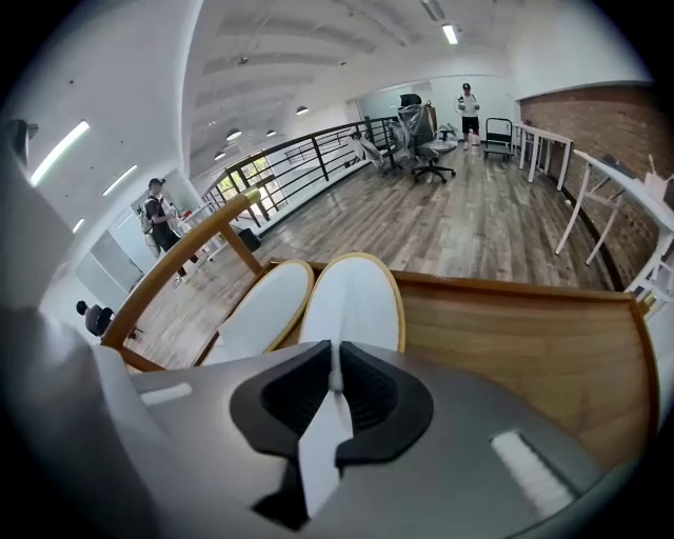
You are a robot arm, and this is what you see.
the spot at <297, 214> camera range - 2307 mm
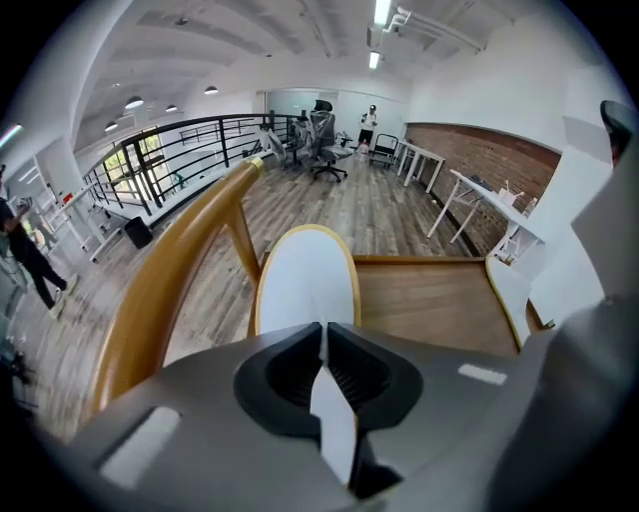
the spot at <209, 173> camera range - 2082 mm
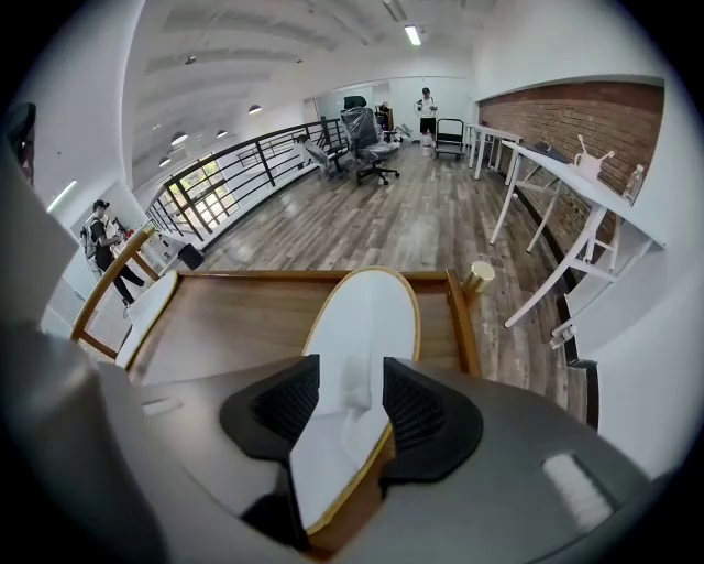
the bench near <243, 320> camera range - 197 mm
